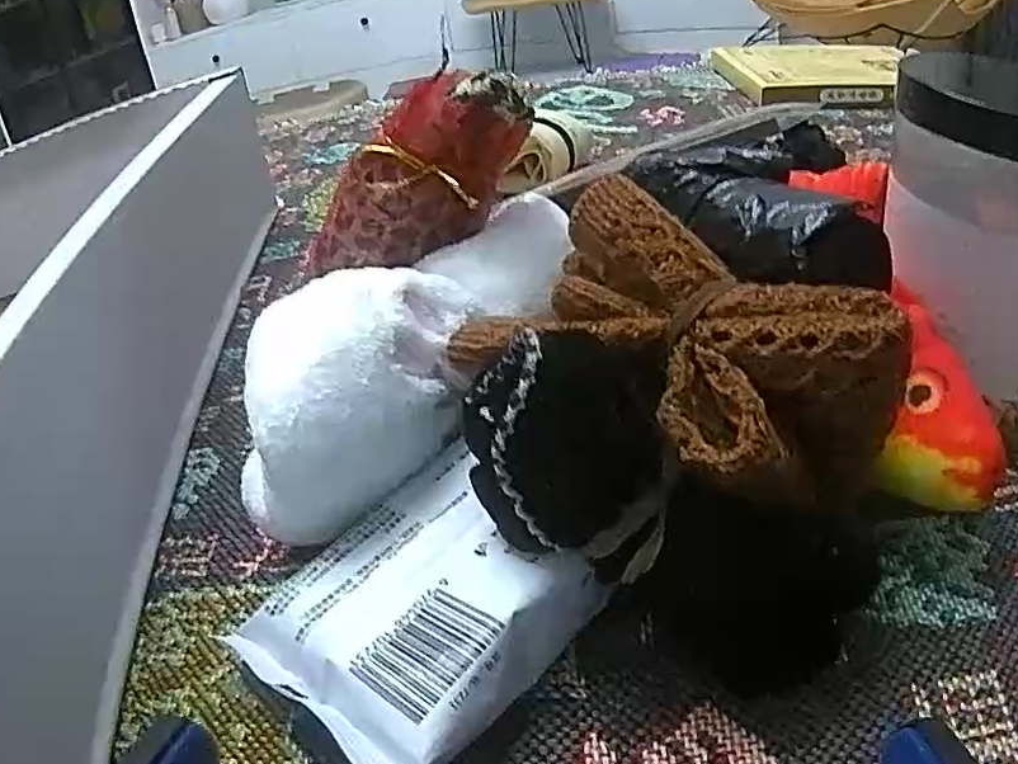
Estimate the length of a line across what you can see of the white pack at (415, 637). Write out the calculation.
True size ≈ 6.5 cm
Edges: (326, 728), (506, 546)
Size in the image = √((506 - 326)² + (728 - 546)²) = 256 px
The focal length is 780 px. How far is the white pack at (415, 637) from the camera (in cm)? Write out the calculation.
Distance from the camera = focal length × true size / size in the image = 780 × 6.5 / 256 = 19.8 cm
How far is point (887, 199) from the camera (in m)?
0.236
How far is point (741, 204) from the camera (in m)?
0.223
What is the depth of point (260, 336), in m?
0.218
